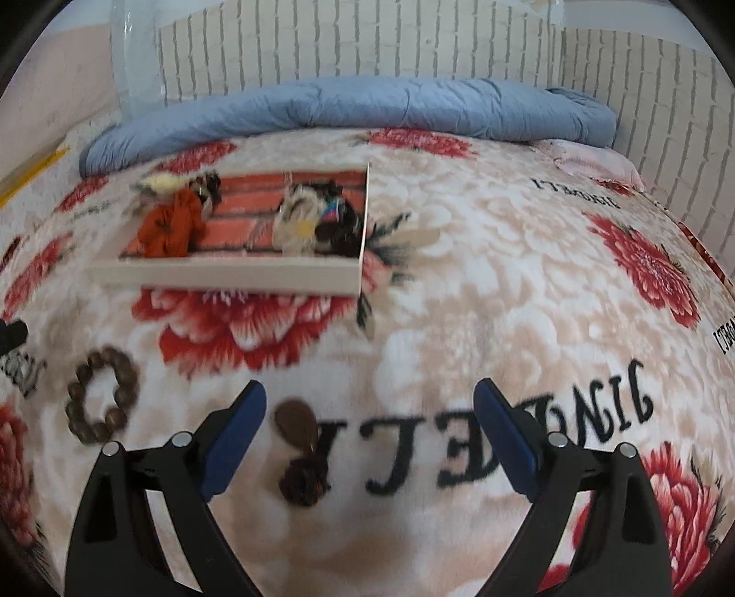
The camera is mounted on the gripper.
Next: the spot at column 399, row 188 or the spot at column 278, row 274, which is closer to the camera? The spot at column 278, row 274.
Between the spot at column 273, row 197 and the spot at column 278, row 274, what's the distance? About 199 mm.
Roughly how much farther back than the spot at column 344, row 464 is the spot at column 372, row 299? About 96 mm.
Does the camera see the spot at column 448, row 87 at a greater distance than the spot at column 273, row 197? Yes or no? Yes.
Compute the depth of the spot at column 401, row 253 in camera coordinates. About 278 mm.
